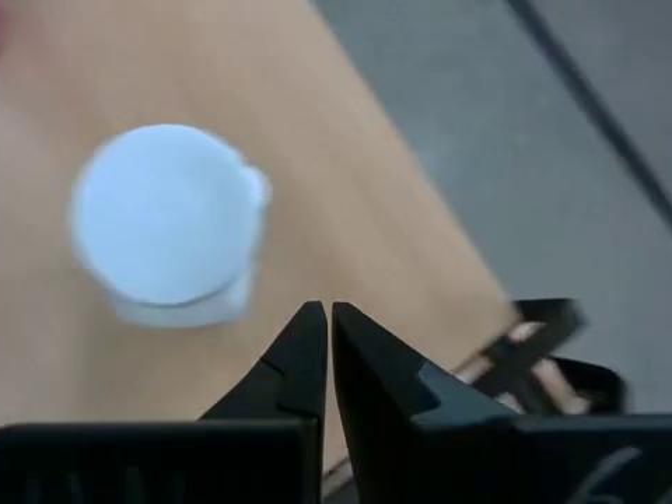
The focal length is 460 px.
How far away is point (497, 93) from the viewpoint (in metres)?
1.35

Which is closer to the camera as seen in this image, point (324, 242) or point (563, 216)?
point (324, 242)

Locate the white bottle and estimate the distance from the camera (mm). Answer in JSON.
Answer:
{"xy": [168, 230], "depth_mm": 93}

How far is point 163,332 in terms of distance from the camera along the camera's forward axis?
16.7 centimetres

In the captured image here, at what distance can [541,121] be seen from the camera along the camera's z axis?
1375 millimetres

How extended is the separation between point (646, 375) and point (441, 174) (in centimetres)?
80.5

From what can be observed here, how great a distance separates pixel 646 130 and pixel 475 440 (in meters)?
1.74

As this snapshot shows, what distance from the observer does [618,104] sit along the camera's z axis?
145.6 cm

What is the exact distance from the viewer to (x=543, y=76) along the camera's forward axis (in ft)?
4.59

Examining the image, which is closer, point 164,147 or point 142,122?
point 164,147

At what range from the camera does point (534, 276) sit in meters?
1.30

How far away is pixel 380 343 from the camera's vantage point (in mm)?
83

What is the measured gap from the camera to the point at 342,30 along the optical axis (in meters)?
1.25

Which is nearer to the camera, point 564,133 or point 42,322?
point 42,322

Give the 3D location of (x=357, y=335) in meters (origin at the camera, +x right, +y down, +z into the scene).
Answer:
(0.004, 0.016, 0.086)

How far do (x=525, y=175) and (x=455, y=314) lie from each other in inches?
49.51

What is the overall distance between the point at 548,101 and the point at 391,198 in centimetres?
139.7

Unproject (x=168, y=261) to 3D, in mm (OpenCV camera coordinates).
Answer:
(-35, 2, 93)
